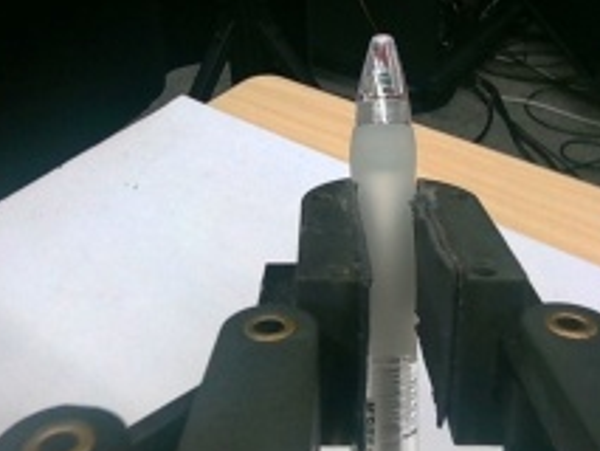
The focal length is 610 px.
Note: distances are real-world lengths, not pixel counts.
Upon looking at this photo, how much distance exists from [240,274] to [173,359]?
0.063m

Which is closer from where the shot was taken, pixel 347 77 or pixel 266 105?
pixel 266 105

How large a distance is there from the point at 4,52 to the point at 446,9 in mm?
1156

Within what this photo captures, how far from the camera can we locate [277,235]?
1.227 feet

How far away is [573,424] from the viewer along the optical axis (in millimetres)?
56

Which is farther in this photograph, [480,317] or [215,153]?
[215,153]

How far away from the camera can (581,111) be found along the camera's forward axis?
5.154ft

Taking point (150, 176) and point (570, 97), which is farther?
point (570, 97)

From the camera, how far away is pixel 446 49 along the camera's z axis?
1.585 metres

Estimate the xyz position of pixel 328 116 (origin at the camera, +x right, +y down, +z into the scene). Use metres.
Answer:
(0.024, -0.089, 0.499)

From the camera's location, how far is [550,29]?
1669 millimetres

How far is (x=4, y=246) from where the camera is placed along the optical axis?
15.02 inches

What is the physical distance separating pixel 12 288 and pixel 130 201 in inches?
3.53

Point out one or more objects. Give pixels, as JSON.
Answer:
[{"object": "pen", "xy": [384, 269]}]

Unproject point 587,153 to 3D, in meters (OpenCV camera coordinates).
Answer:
(0.696, -0.174, 1.436)

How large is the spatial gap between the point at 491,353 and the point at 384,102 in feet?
0.216

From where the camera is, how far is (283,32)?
1536mm

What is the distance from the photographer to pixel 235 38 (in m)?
1.413
